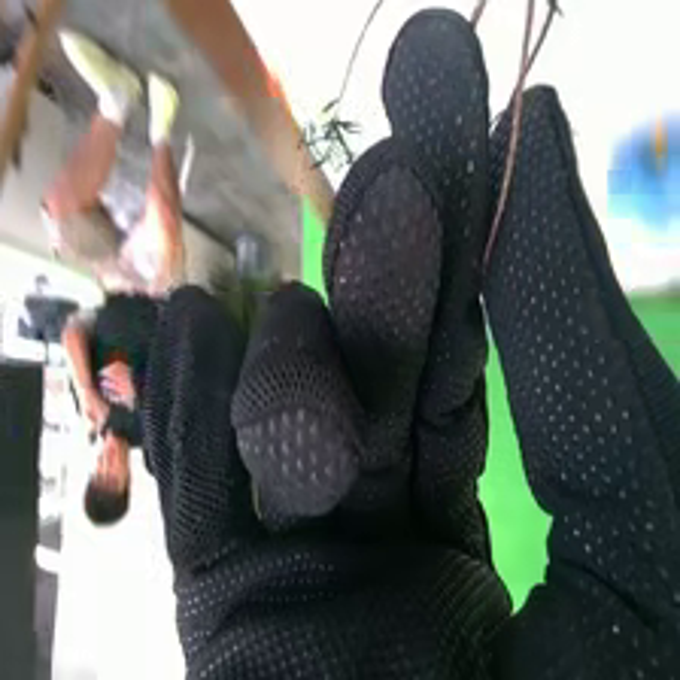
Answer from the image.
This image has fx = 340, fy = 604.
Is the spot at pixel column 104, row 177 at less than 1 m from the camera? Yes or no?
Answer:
No.
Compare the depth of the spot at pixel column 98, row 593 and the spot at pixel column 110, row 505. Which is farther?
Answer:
spot at pixel column 98, row 593
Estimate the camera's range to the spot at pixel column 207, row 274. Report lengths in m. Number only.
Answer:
3.06
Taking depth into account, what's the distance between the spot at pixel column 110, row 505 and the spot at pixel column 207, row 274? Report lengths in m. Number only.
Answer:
1.66
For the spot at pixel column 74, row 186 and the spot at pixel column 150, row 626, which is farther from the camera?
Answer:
spot at pixel column 150, row 626
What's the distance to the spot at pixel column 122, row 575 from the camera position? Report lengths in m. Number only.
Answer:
2.69
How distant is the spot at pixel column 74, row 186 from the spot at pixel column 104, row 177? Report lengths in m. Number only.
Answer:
0.11
